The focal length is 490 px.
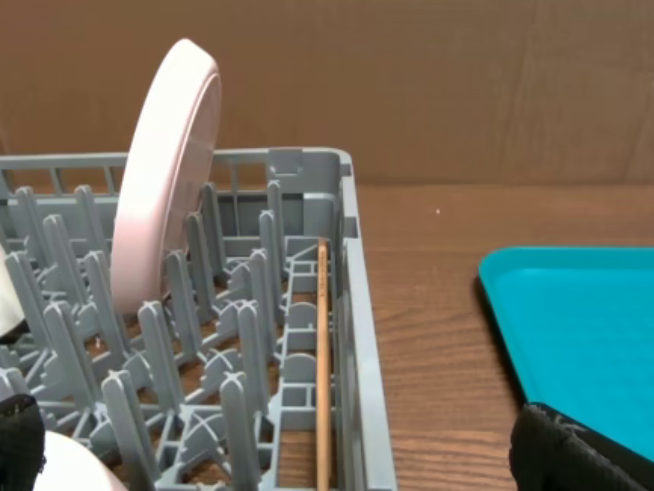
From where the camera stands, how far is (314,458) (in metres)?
0.274

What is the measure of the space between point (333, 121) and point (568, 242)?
28.4cm

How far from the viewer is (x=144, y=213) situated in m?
0.245

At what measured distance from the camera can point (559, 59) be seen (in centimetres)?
54.2

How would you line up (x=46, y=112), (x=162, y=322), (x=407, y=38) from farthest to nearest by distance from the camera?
(x=46, y=112)
(x=407, y=38)
(x=162, y=322)

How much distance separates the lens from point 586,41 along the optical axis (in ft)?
1.748

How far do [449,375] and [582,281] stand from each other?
0.171 metres

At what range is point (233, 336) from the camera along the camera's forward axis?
1.171 ft

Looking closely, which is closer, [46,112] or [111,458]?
[111,458]

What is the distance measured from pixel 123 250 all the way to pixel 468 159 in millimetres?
461

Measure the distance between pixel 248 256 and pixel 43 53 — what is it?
389mm

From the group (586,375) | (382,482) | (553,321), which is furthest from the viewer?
(553,321)

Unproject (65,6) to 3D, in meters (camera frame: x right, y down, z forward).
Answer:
(-0.305, -0.279, 0.544)

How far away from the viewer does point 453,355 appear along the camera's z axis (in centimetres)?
35.6

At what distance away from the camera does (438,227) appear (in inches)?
20.59

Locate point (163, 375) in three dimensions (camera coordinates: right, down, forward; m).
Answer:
(-0.092, 0.073, 0.267)

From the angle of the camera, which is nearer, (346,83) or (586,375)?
(586,375)

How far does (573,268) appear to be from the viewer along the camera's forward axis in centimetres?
44.6

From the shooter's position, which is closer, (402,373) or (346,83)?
(402,373)

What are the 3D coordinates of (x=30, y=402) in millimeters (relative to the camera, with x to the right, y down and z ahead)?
(-56, 30, 87)

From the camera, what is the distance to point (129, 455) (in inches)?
8.80

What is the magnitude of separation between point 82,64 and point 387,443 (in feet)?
1.953

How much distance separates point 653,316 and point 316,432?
11.33 inches
